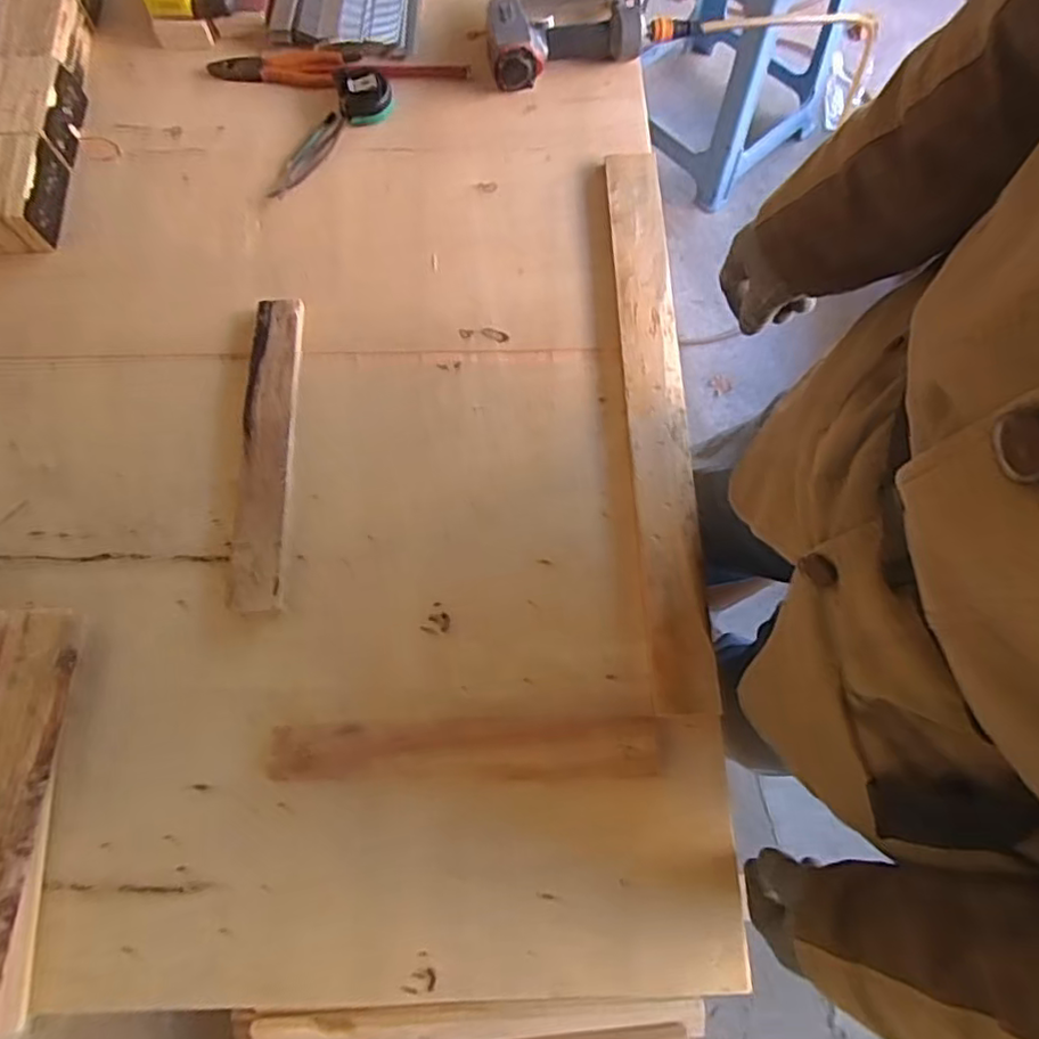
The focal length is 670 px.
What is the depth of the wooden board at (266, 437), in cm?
70.5
